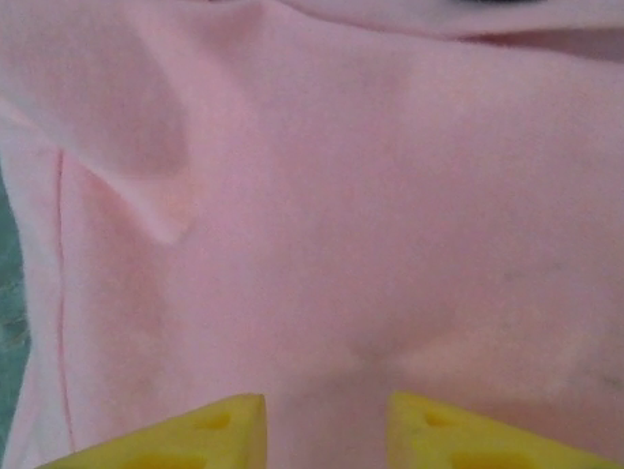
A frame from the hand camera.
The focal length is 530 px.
Question: How far is the pink cloth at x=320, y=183 from me, looking through this camera? Measure in millimetres. Leave out the unit.
Answer: 106

Question: How far sideways must you move the gripper to be aligned with the pink cloth? Measure in millimetres. Leave out the unit. Count right as positive.
Answer: -1

Question: How much should the hand move up or down, in its own frame, to line up with the pink cloth? Measure in millimetres. Leave out the unit. Positive means down.
Answer: -32

